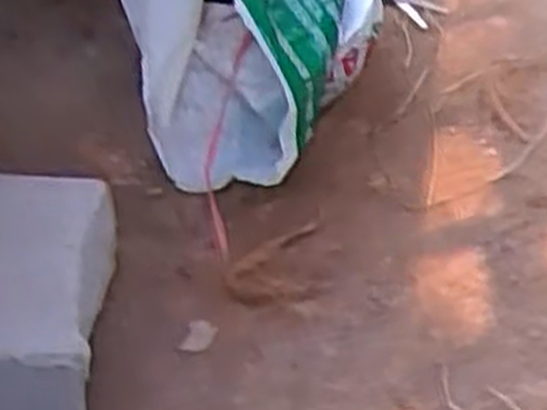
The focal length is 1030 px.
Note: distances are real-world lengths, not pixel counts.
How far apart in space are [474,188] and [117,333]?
0.389m

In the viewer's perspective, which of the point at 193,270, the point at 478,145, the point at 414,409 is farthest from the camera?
the point at 478,145

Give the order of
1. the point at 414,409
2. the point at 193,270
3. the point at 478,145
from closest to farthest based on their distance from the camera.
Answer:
the point at 414,409
the point at 193,270
the point at 478,145

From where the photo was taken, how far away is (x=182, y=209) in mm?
1069

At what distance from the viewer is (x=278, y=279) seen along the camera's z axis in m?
0.995

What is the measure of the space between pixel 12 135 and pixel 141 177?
157 mm

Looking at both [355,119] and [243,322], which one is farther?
[355,119]

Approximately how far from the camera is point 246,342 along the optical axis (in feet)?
3.118

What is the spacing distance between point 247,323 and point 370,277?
5.11 inches

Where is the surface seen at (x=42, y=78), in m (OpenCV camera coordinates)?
(-0.260, -0.147, 1.236)

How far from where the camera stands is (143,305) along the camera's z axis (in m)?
0.976

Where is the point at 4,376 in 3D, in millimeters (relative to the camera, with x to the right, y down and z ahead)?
(-200, 129, 839)

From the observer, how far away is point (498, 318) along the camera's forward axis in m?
0.963

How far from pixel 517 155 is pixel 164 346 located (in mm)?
430

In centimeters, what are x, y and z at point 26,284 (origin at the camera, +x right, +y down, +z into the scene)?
(-19.4, 6.2, 87.8)

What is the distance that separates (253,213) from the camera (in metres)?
1.063

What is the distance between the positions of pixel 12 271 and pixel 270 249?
0.248 meters

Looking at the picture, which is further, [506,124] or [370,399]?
[506,124]

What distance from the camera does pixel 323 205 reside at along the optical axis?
1059 millimetres

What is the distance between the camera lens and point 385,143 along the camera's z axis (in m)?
1.126

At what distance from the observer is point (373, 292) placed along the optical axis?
39.19 inches

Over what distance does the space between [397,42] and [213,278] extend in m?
0.403
